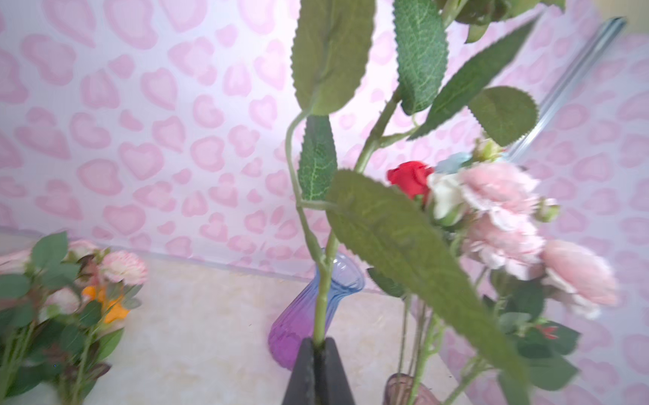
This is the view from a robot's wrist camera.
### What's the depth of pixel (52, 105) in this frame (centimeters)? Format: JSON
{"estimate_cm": 39.3}

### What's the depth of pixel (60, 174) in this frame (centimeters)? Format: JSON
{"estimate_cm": 43.7}

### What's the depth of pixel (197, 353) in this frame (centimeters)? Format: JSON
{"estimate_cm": 42.3}

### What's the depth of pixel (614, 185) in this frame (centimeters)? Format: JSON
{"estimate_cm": 62.5}

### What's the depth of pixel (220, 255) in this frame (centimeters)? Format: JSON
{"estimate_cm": 63.1}

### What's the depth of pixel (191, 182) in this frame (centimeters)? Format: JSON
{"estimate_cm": 52.6}

